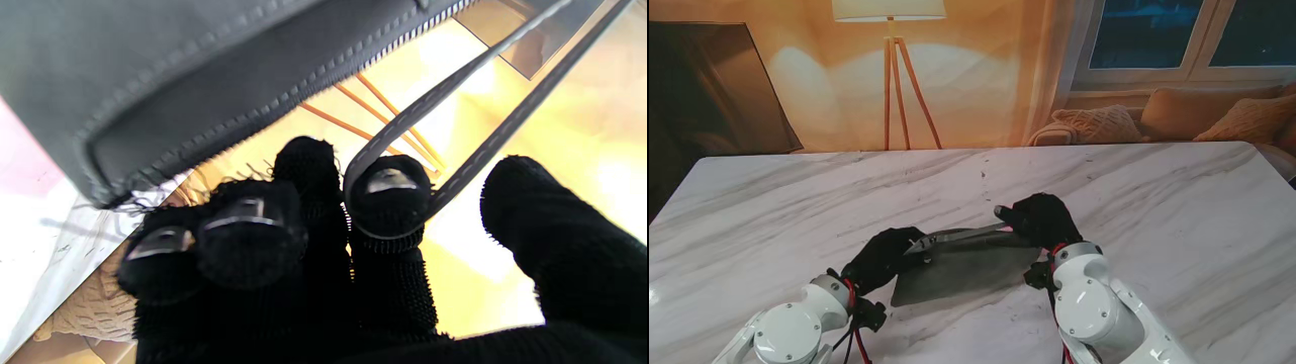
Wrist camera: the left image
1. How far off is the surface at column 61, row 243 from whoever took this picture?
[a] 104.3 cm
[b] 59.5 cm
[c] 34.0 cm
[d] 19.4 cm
[c]
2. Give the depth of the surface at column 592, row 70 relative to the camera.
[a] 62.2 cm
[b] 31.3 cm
[a]
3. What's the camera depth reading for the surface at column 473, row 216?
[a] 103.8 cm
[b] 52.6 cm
[b]
